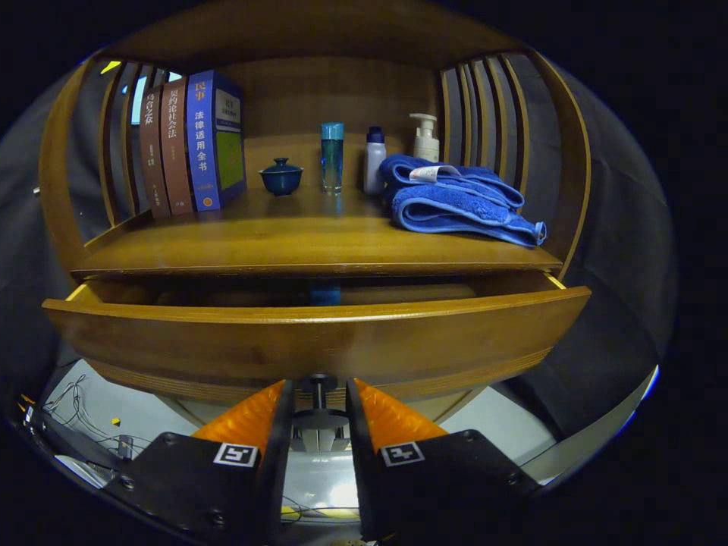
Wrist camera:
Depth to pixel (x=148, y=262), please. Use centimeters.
15 cm
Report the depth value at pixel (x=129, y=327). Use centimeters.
10 cm
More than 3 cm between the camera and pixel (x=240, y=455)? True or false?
true
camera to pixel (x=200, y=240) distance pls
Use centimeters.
19 cm
